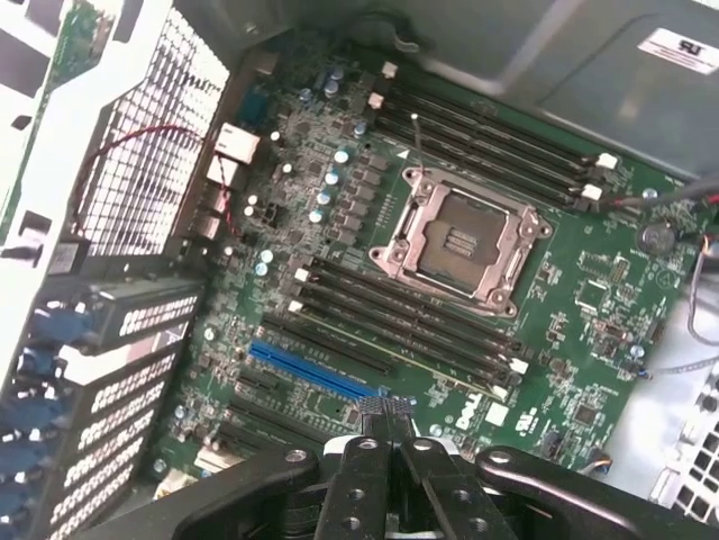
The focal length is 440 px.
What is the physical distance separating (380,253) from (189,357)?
149 millimetres

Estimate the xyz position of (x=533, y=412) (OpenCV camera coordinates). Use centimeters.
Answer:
(11.7, 9.1, 29.4)

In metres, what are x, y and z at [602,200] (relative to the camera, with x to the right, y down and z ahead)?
(0.146, -0.045, 0.263)

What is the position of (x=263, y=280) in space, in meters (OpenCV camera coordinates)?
(-0.063, 0.003, 0.297)

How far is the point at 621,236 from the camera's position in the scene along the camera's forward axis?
28.6cm

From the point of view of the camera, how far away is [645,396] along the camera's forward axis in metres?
0.30

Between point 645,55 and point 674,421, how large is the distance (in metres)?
0.25

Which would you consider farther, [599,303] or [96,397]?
[599,303]

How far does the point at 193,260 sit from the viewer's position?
292mm

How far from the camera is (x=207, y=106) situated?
244mm

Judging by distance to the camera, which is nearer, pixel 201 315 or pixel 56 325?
pixel 56 325

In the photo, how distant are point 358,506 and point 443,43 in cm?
25.3

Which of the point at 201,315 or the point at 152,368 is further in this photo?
the point at 201,315

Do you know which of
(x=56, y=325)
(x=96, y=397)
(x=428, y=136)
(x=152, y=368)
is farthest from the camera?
(x=428, y=136)

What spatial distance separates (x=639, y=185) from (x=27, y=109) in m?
0.37

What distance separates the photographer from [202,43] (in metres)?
0.21

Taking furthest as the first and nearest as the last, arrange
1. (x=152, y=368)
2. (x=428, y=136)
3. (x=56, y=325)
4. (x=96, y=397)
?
1. (x=428, y=136)
2. (x=152, y=368)
3. (x=96, y=397)
4. (x=56, y=325)

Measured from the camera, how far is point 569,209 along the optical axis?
281 millimetres

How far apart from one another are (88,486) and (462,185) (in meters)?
0.28

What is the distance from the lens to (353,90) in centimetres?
28.6

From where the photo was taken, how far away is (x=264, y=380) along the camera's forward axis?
292 mm

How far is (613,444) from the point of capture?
1.007 feet

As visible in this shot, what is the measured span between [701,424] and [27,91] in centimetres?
49.3
